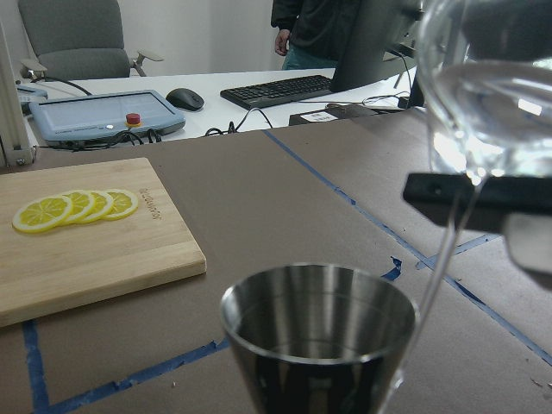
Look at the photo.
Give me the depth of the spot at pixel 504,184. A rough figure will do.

7 inches

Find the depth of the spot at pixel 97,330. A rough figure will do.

13 inches

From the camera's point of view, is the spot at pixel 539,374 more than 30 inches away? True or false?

false

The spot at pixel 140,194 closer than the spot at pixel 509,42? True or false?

false

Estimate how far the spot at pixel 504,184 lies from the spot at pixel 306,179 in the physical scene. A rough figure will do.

17 inches

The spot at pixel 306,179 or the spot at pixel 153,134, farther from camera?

the spot at pixel 153,134

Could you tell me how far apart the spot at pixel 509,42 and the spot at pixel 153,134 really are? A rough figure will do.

30 inches

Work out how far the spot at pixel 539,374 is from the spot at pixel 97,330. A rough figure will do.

15 inches

